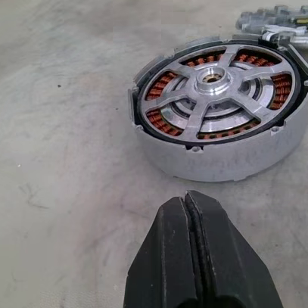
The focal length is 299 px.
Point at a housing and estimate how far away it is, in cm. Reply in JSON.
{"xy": [222, 154], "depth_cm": 13.5}
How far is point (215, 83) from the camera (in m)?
0.155
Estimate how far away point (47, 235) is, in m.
0.165
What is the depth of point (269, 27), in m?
0.190
